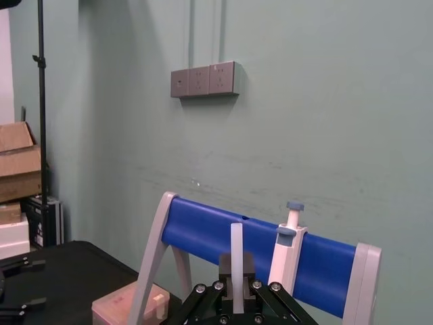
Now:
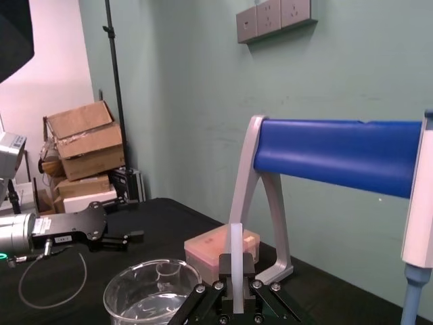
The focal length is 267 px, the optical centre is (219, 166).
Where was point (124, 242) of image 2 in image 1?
[21, 313]
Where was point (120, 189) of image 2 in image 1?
[34, 219]
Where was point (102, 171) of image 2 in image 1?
[13, 199]
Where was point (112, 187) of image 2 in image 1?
[24, 218]
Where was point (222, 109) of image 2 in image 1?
[152, 152]
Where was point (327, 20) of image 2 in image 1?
[246, 97]
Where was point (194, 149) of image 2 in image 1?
[121, 187]
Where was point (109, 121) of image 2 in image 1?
[30, 144]
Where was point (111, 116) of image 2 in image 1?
[33, 139]
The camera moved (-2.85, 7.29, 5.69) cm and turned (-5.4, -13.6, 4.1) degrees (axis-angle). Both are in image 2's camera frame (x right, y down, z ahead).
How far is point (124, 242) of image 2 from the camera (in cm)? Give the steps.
Match in image 1: (21, 313)
Lens distortion: small
Corrected for the turn = (21, 313) rotated by (5.4, 13.6, -4.1) degrees = (120, 276)
Disparity in y = 276 - 242 = 34 px
Pixels from centre = 276 - 166 = 110 px
Depth = (focal length · move down - pixels from centre · move ahead) / disparity = (267 · 7.29 - 110 · 5.69) / 34 = (1946.43 - 625.9) / 34 = 1320.53 / 34 = 38.8 cm
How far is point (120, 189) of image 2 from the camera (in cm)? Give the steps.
Match in image 1: (34, 219)
Lens distortion: small
Corrected for the turn = (34, 219) rotated by (5.4, 13.6, -4.1) degrees = (120, 198)
Disparity in y = 198 - 189 = 9 px, too small to triangulate
Depth by eye ≈ 176.7 cm
